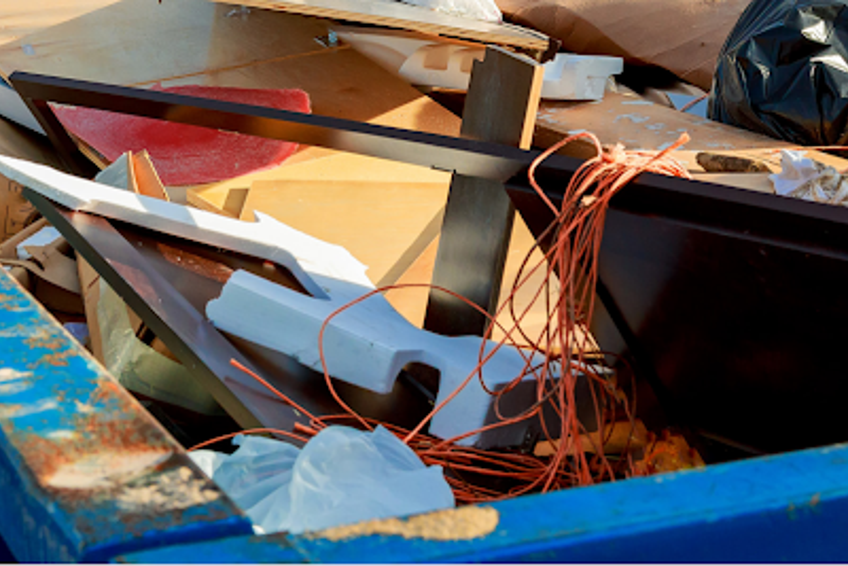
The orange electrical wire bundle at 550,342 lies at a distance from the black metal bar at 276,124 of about sixty-four centimetres.
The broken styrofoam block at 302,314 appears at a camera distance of two hundred sixty centimetres.
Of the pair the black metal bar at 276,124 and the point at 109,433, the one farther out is the black metal bar at 276,124.
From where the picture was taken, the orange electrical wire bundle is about two hundred forty-five centimetres away.
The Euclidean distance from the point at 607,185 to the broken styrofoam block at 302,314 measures fifty-seven centimetres.
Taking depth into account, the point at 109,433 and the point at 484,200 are one hundred thirty-six centimetres apart.
